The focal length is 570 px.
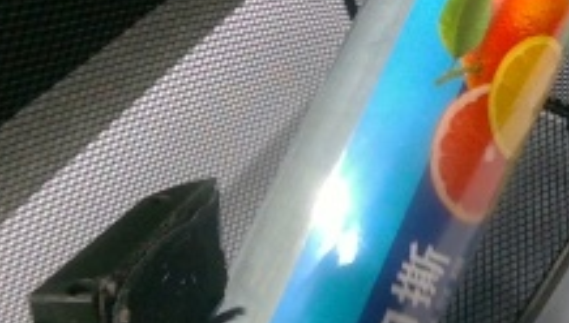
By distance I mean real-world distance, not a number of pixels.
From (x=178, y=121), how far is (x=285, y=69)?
6.3cm

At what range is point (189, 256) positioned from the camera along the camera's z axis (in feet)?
0.272

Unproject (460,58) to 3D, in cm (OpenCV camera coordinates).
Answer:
(3.2, -1.9, 10.1)

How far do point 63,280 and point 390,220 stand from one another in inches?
2.11

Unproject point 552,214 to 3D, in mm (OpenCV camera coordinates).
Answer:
(111, 22, 220)

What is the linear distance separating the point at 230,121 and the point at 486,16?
0.225 m

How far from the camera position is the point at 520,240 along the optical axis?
0.219 metres

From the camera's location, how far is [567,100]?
0.236 meters

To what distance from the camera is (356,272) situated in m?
0.101

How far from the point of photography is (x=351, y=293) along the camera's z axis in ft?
0.330

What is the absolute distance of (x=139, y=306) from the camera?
0.237 feet

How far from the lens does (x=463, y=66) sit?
0.332ft

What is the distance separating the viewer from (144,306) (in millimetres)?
73

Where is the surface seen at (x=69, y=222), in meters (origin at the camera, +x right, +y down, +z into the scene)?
(-0.105, 0.031, 0.307)

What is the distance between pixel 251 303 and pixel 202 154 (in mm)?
226

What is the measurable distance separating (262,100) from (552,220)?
0.546 ft

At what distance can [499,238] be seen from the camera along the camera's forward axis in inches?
8.82
